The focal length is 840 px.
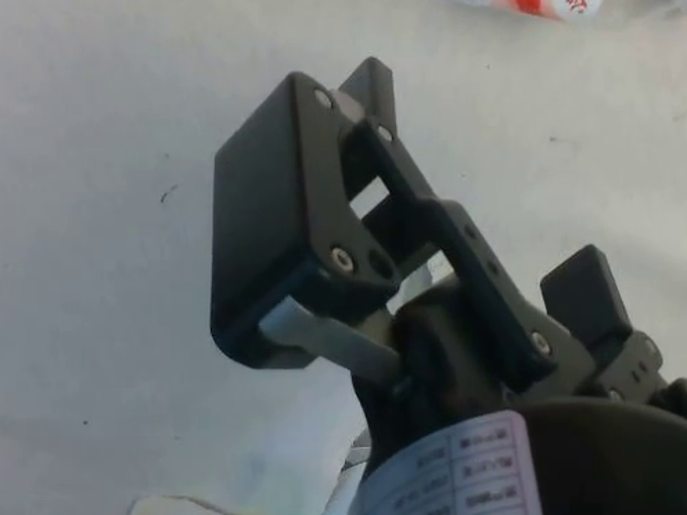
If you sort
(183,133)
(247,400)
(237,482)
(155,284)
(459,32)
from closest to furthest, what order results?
1. (459,32)
2. (183,133)
3. (155,284)
4. (247,400)
5. (237,482)

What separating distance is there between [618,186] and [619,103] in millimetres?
53

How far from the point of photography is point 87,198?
504 millimetres

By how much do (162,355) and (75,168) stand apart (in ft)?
0.48

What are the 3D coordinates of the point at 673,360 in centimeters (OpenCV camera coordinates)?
(22.9, 7.1, 57.6)

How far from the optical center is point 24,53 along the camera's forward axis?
45.2 cm

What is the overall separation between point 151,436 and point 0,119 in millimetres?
260

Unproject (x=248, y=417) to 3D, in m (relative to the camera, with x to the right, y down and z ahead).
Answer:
(-0.069, 0.117, 0.612)

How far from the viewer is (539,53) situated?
17.72 inches

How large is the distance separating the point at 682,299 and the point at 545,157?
14.7 centimetres

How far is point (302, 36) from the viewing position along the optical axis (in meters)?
0.45

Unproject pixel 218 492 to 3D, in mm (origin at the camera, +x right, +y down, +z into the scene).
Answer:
(-98, 184, 657)

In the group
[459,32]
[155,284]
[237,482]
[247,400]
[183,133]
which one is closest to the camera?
[459,32]

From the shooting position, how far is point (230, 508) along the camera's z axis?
66.4cm

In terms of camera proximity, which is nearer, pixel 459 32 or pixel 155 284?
pixel 459 32

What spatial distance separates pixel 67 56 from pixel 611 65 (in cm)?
28.7

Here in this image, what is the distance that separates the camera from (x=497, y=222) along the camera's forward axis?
51.2 cm

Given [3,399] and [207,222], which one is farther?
[3,399]

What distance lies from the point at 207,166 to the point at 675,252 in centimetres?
29.2

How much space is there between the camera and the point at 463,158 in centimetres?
48.7

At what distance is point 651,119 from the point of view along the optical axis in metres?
0.47

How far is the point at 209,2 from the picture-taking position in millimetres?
435

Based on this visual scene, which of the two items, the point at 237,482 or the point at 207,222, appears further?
the point at 237,482
